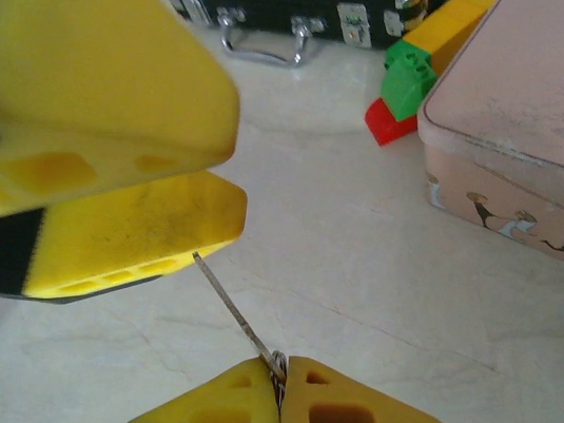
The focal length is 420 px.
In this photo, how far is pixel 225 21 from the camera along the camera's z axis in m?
0.438

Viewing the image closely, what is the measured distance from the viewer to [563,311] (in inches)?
9.43

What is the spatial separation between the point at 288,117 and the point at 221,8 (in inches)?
6.13

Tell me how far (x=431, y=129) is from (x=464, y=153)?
0.021 metres

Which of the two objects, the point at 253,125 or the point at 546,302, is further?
the point at 253,125

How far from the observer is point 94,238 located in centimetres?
11.1

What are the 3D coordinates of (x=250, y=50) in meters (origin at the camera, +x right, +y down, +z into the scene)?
(-0.033, -0.166, 0.433)

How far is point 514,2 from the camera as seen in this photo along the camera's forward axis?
0.826 ft

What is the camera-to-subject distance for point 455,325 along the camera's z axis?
25.3cm

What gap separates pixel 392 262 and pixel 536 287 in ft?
0.281

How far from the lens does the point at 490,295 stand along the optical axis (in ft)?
0.838

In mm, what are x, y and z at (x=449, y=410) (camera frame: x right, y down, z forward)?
(95, 113, 232)

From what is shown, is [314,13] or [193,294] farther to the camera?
[314,13]

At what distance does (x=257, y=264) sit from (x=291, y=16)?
240 mm

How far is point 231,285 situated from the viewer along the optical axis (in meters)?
0.314

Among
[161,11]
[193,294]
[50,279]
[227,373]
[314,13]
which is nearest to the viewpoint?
[161,11]

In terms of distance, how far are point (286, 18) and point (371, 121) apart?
0.480ft

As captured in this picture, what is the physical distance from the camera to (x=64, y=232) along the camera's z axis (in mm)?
112

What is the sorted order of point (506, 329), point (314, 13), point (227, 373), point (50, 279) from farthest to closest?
point (314, 13) > point (506, 329) > point (50, 279) > point (227, 373)

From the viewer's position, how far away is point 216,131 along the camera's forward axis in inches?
2.57

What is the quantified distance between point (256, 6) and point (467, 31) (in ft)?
0.649

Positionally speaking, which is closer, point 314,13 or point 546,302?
point 546,302

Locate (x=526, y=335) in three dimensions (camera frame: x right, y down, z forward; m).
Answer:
(0.142, 0.072, 0.239)
